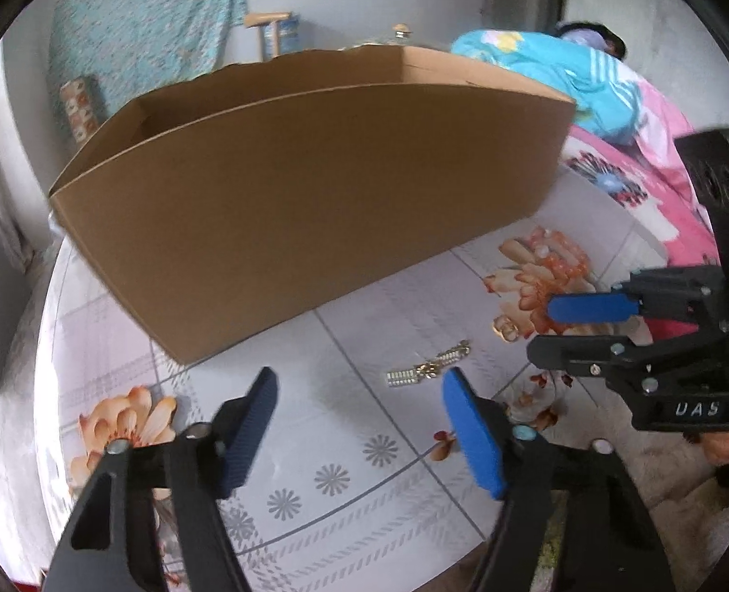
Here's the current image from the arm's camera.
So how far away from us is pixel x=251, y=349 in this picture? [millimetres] Approximately 149 mm.
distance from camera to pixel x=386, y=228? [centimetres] The depth is 14.4 cm.
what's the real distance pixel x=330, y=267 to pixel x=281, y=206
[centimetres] My estimate is 4.8 cm.
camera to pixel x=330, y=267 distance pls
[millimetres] 145 mm or so.
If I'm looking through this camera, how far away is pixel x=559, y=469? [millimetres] Looks like 64 mm.
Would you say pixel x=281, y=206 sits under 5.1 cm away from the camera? No.
